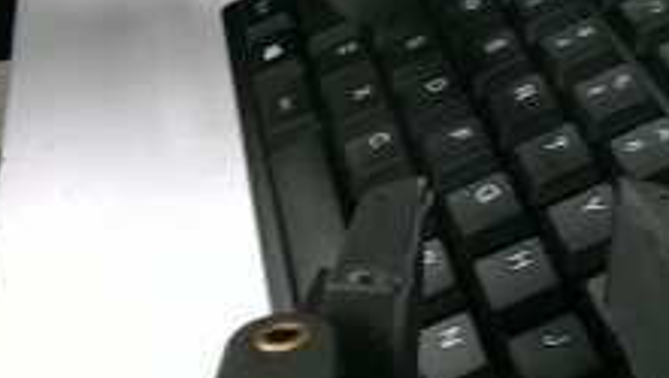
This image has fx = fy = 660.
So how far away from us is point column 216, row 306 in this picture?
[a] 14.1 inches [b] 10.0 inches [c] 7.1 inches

c

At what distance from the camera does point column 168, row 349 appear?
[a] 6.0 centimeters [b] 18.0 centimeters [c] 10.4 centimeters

b

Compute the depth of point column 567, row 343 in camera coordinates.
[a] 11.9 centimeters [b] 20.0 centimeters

a

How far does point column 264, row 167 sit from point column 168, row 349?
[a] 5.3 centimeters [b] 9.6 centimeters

a

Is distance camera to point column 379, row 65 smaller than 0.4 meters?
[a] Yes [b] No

a

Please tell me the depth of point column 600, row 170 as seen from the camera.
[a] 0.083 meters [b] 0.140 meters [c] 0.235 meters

b

